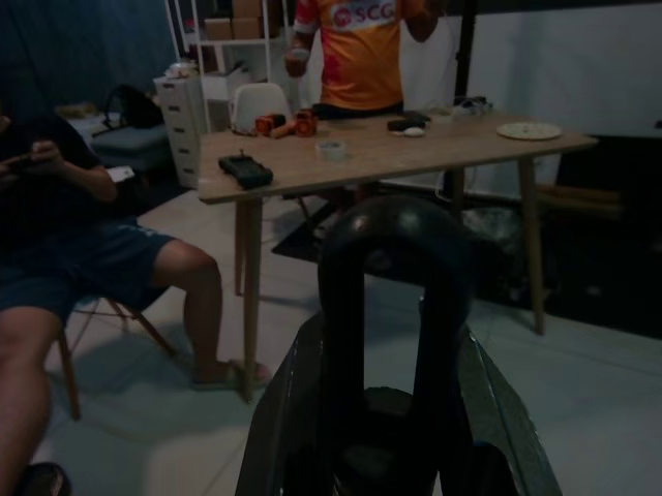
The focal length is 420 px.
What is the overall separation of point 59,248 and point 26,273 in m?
0.098

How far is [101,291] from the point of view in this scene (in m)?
1.118

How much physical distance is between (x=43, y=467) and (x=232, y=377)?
1.829ft

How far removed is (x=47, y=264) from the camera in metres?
1.071

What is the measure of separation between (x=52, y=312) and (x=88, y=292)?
0.147 metres

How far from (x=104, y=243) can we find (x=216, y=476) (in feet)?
2.244

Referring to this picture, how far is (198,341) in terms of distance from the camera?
120.2cm

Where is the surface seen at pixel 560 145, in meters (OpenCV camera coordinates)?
(0.608, -0.279, 1.131)

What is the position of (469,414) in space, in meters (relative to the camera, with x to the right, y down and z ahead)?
(0.023, 0.029, 0.073)

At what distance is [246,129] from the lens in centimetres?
141.4

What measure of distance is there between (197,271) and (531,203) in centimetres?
98.5

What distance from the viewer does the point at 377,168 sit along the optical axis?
1059 mm

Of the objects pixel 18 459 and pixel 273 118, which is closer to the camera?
pixel 18 459

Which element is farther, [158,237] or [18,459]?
[158,237]

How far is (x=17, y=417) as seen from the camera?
77.8 centimetres

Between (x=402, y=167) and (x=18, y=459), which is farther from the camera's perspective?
(x=402, y=167)

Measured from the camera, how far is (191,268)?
1100 millimetres

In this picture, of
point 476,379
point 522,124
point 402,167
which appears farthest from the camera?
point 522,124

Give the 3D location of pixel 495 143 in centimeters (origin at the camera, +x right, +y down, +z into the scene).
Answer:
(45.5, -29.9, 119.0)

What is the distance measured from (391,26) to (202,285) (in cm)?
107.8

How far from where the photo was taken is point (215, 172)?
3.618 feet

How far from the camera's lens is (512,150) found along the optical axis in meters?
1.122

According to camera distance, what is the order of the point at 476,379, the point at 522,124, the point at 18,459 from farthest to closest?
1. the point at 522,124
2. the point at 18,459
3. the point at 476,379
